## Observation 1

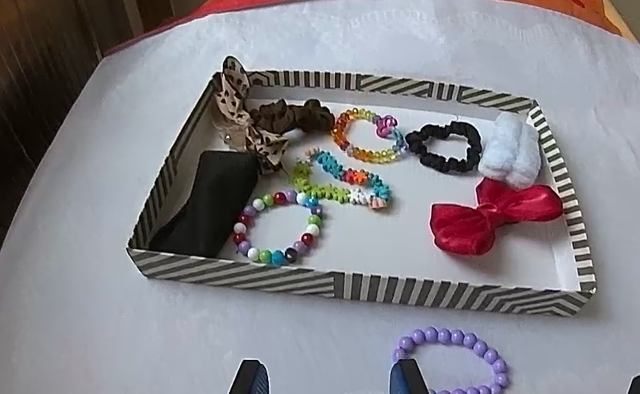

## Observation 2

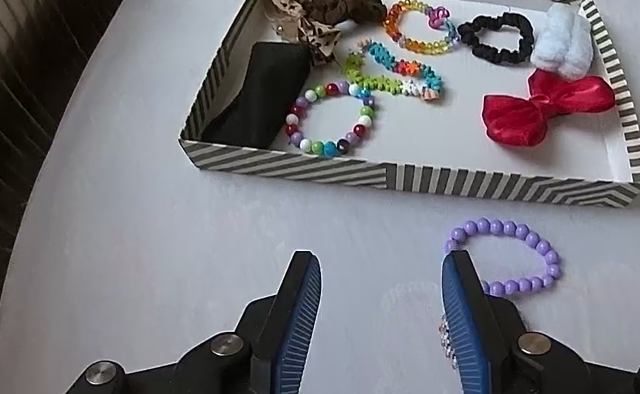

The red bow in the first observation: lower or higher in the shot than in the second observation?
Lower
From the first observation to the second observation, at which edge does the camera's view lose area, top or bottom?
Top
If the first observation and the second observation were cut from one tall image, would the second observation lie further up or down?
Down
